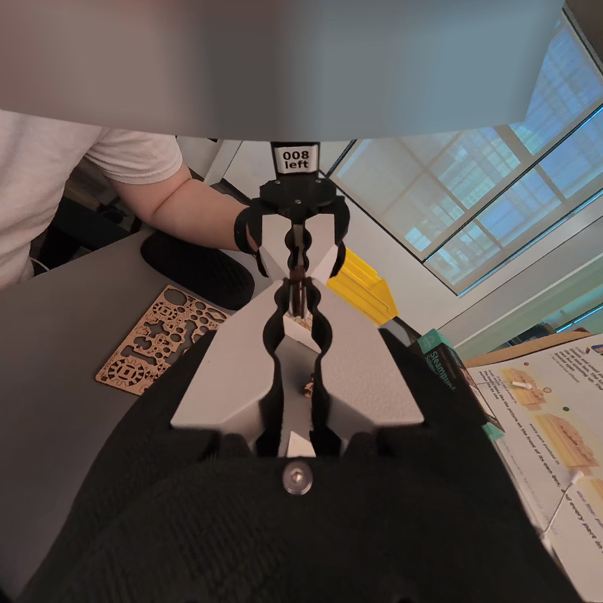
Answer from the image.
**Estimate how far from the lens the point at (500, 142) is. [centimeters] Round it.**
about 248 cm

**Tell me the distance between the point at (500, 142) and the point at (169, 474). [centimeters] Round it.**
about 351 cm

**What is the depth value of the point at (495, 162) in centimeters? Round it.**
about 256 cm

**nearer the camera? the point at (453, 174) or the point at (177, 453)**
the point at (177, 453)

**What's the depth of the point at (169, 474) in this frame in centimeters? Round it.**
about 5 cm

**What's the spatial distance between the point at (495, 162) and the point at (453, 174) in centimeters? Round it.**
about 40 cm

